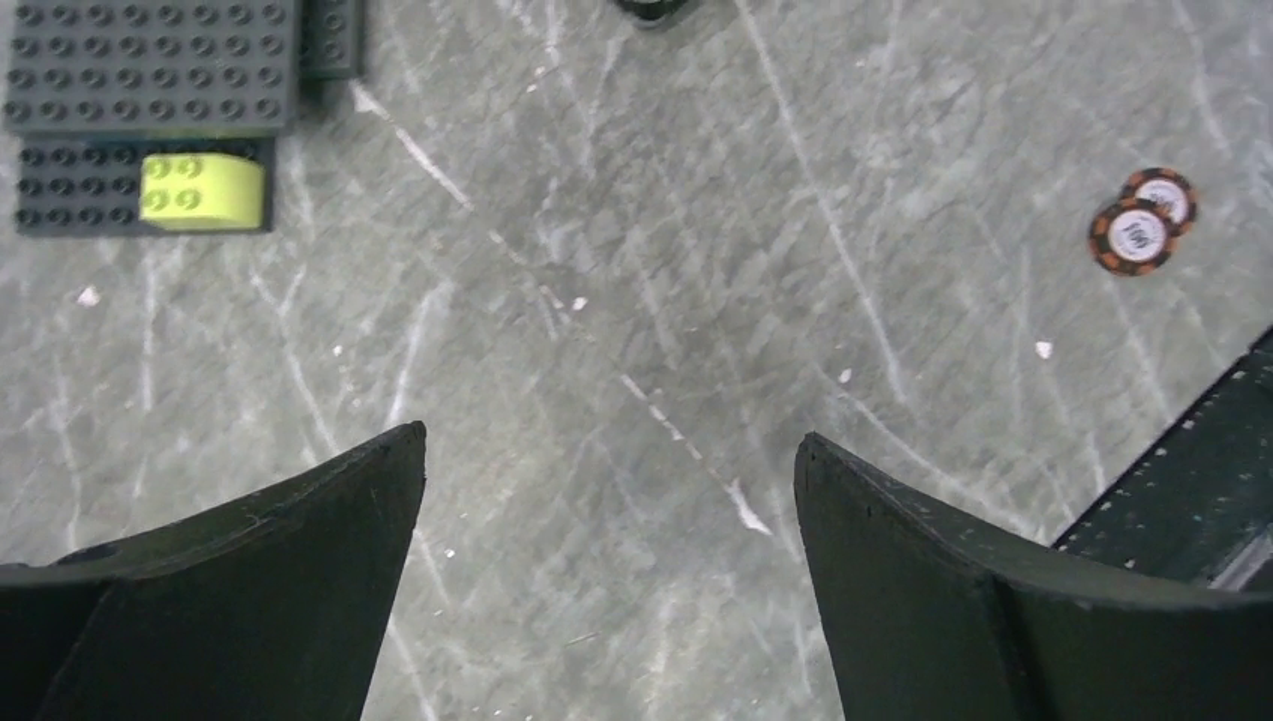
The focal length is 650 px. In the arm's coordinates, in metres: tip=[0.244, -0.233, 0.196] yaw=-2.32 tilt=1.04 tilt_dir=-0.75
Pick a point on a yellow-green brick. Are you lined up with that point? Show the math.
Yellow-green brick: at (200, 187)
Where the gripper would land if it went straight down: (619, 452)
Error right in the picture ≈ -0.207 m
Error up in the picture ≈ 0.124 m
Picture right, in the arm's axes = (cos(yaw), sin(yaw)) = (cos(-2.32), sin(-2.32)) = (-0.681, -0.732)
Picture up, in the arm's axes = (-sin(yaw), cos(yaw)) = (0.732, -0.681)
Move = error right × picture right + error up × picture up = -0.207 × (-0.681, -0.732) + 0.124 × (0.732, -0.681) = (0.232, 0.067) m
Goal = tip + move = (0.244, -0.233) + (0.232, 0.067) = (0.476, -0.166) m
Distance to move = √(0.232² + 0.067²) = 0.241 m
Lined up (within 0.02 m)? 0.241 ≥ 0.02, so no
